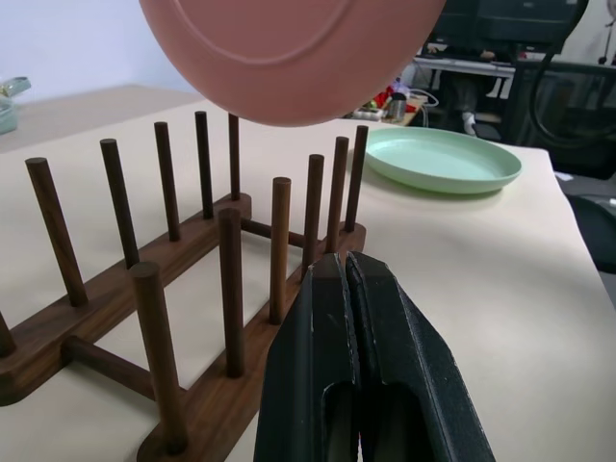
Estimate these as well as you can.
(1) Could you estimate how far point 24,88 is from the camera, in millimeters?
Solution: 595 mm
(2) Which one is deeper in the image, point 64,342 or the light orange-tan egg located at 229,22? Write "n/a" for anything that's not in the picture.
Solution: n/a
(3) I need to know: is point 5,341 over 300 mm from the camera? Answer yes or no.
Solution: no
(4) Is there a green plate in this image? Answer yes or no.
Solution: yes
(5) how about the pegs located at 231,290, is it farther than 94 mm from the camera
Answer yes or no. Write "n/a" for anything that's not in the picture.
Solution: yes
